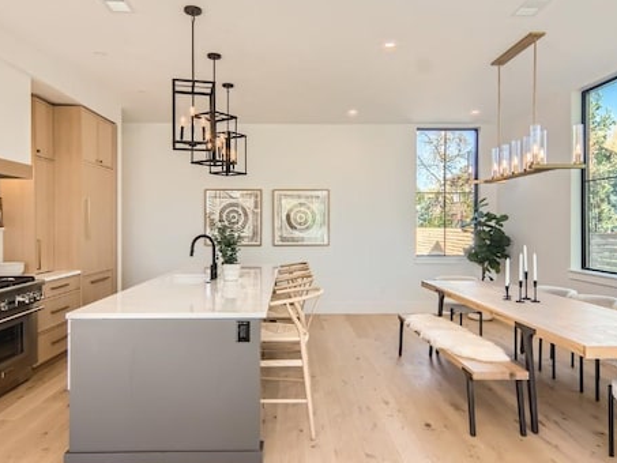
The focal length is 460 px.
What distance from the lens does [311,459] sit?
2.67 metres

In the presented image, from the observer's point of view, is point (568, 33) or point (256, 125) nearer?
point (568, 33)

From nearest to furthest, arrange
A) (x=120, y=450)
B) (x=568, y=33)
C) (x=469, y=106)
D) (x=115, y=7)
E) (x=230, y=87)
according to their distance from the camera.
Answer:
(x=120, y=450), (x=115, y=7), (x=568, y=33), (x=230, y=87), (x=469, y=106)

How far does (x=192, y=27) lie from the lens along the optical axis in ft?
11.3

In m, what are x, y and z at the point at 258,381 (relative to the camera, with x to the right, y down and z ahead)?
(-0.28, 0.81, 2.52)

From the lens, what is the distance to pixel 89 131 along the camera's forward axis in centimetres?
499

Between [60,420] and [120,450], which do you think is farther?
[60,420]

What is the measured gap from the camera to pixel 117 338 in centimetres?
246

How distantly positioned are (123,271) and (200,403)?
16.0 feet

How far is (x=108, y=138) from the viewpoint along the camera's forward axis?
18.0ft

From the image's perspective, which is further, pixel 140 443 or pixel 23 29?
pixel 23 29

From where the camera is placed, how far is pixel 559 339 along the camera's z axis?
275cm

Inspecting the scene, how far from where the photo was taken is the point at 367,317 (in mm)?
6753

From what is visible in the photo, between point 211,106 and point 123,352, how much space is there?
6.27 feet

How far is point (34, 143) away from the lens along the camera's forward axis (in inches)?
175

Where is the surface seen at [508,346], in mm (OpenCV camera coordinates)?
(2176, 1251, 5180)

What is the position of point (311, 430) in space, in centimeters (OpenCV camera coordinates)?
(1, 127, 299)

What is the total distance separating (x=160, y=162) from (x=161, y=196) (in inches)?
20.1

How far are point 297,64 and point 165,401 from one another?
321 cm

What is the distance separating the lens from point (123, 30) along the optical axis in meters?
3.54

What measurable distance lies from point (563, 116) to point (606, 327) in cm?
353

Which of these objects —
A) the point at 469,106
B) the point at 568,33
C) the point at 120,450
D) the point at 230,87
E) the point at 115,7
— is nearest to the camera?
the point at 120,450

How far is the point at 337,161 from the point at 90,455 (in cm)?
532
